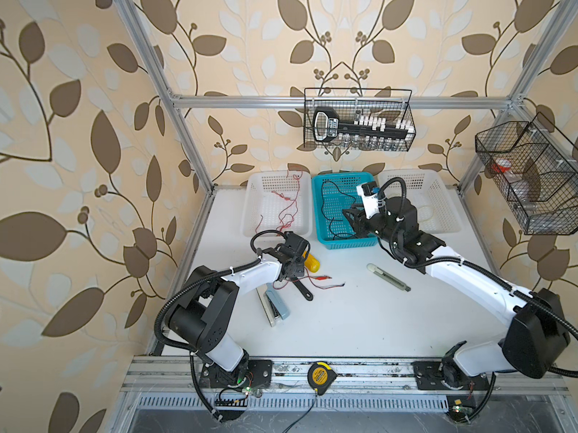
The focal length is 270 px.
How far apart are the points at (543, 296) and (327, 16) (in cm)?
84.1
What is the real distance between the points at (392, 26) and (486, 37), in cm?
28.9
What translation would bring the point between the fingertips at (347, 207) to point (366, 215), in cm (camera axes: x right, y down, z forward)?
4.0, 2.3, -9.5
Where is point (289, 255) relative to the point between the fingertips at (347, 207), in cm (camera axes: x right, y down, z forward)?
-16.4, 13.2, -5.1
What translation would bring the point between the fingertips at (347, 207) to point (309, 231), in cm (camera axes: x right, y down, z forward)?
-11.9, 8.2, 16.8
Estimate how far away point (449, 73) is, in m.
0.87
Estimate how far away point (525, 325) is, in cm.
40.6
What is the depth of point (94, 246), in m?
0.65
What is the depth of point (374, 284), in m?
0.93
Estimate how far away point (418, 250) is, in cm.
57.9
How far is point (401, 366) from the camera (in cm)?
77.4
